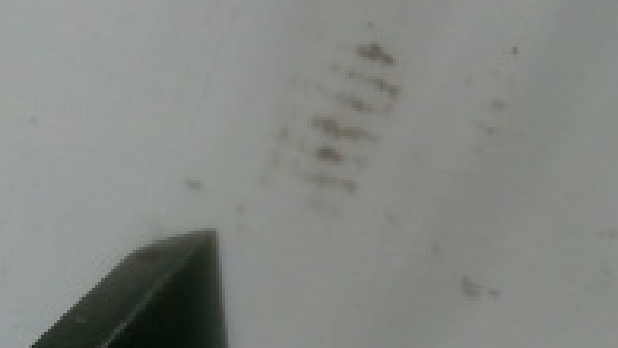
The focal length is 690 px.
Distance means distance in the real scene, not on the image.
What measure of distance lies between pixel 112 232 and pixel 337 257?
101mm

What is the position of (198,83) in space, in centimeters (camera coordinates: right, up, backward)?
(-4.6, 3.7, -30.7)

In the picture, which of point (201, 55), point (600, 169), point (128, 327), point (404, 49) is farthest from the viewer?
point (201, 55)

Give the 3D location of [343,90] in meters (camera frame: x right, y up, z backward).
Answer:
(0.015, 0.034, -0.290)

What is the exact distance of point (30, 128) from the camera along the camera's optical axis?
0.33 metres

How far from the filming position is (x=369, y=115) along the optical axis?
287mm

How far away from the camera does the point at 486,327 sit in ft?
0.89

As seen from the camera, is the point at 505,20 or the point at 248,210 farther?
the point at 248,210

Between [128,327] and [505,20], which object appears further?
[505,20]

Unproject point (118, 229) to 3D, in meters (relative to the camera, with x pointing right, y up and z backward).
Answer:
(-0.082, -0.025, -0.313)

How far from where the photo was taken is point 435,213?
0.912 feet

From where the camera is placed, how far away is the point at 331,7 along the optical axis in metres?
0.29

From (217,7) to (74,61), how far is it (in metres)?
0.07

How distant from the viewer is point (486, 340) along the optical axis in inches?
10.61

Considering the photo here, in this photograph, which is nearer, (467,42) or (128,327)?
(128,327)

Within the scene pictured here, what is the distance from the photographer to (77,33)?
323 mm

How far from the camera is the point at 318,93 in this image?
293 mm

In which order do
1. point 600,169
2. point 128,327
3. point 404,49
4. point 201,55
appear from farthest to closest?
point 201,55
point 404,49
point 600,169
point 128,327

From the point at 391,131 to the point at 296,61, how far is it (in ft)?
0.16

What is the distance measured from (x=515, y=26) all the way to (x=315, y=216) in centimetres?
11.2

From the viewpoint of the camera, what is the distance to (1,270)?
326mm

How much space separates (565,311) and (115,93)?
21.2 centimetres
